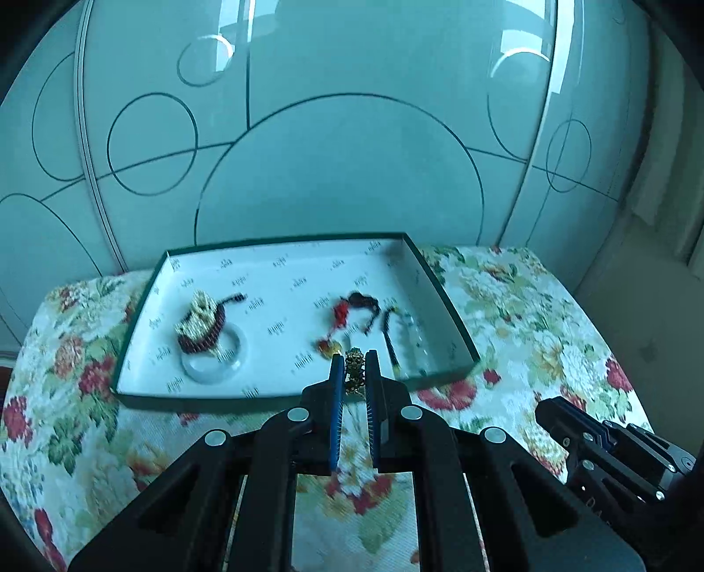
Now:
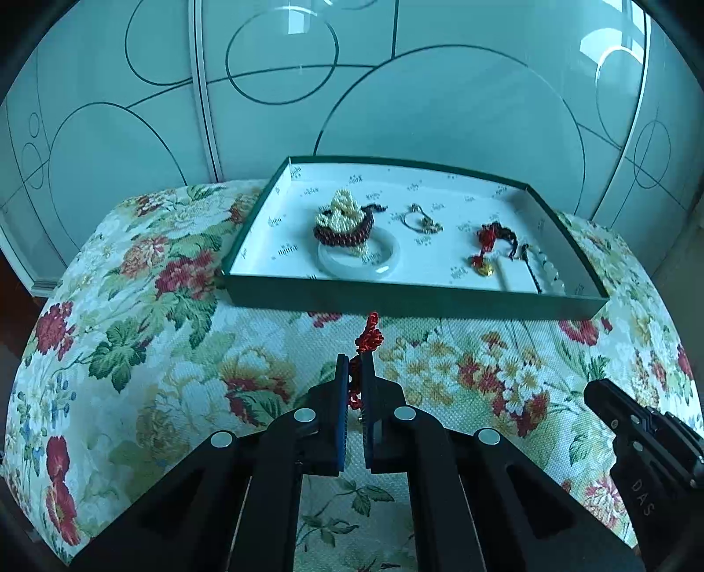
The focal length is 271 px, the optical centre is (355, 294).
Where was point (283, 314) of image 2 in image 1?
[161, 415]
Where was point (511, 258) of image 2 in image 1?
[367, 331]
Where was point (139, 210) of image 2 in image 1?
[62, 304]
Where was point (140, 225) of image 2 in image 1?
[64, 322]
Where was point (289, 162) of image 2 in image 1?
[168, 255]
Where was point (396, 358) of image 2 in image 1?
hidden
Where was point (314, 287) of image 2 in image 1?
[168, 400]
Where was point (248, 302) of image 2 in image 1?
[136, 407]
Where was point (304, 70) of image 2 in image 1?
[171, 158]
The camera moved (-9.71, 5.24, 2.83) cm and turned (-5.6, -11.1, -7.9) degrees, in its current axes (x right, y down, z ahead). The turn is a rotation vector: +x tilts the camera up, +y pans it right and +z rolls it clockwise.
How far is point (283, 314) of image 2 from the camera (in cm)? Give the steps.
Same point in image 1: (161, 415)
Lens distortion: too large to triangulate
Depth by eye ≈ 19.0 cm
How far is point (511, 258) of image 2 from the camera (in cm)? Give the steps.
Same point in image 1: (367, 331)
Lens distortion: too large to triangulate
Depth by eye ≈ 23.7 cm
